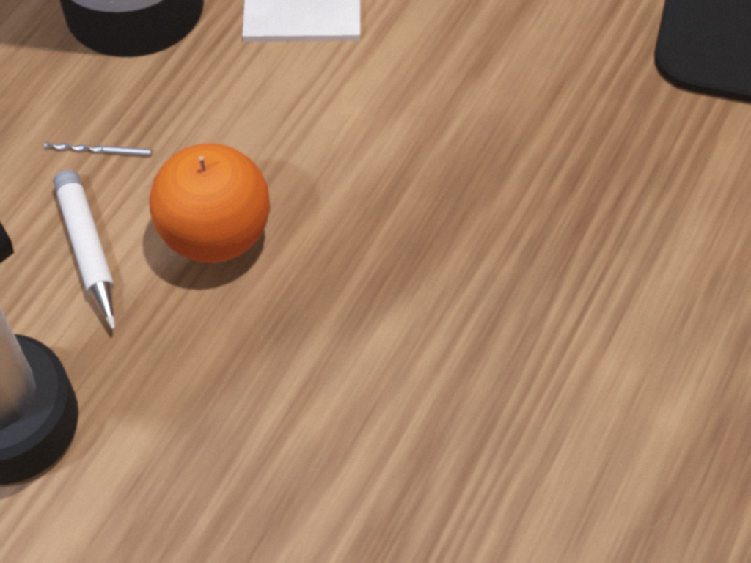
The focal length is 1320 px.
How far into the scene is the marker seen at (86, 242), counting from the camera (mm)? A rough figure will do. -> 718 mm.
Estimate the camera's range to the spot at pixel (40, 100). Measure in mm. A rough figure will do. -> 791 mm.
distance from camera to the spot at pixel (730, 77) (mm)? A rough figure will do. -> 783 mm.
